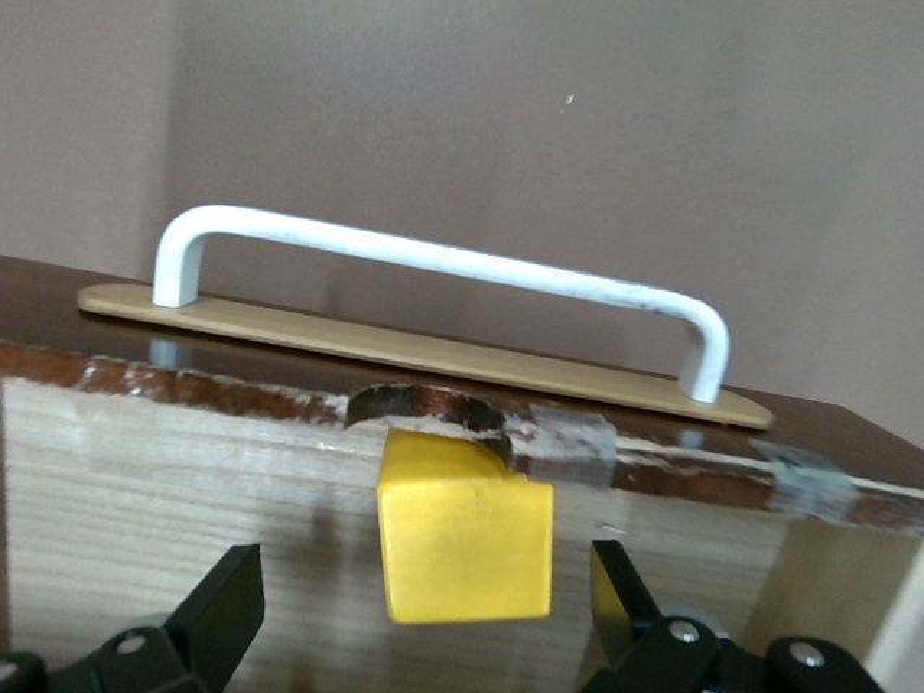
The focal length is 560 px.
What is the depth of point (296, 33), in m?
0.264
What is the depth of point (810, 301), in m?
0.312
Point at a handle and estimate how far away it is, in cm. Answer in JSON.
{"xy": [181, 246], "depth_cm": 15.0}
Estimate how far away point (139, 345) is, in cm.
13.3
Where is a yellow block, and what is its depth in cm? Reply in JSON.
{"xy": [464, 523], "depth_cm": 14.8}
